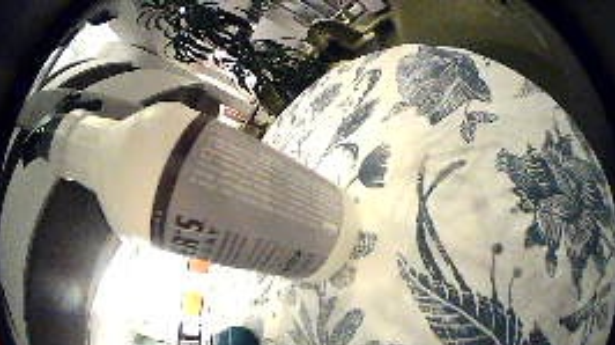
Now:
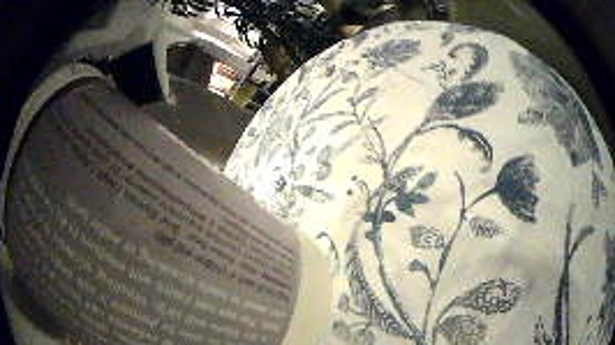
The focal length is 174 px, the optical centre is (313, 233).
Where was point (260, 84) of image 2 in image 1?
[261, 126]
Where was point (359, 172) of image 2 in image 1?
hidden
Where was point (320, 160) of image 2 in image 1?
hidden
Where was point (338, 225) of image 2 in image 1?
hidden
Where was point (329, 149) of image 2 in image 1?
hidden
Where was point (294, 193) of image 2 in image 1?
hidden
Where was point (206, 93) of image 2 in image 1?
hidden
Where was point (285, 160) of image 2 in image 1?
hidden
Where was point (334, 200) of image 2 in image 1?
hidden
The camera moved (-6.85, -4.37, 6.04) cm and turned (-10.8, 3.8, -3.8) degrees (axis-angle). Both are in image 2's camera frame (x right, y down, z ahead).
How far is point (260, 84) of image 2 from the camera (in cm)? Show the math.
Same point in image 1: (261, 126)
Lens distortion: too large to triangulate
Depth by eye ≈ 228.5 cm
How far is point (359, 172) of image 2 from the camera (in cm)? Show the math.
Same point in image 1: hidden, so can't triangulate
Depth by eye ≈ 13.5 cm
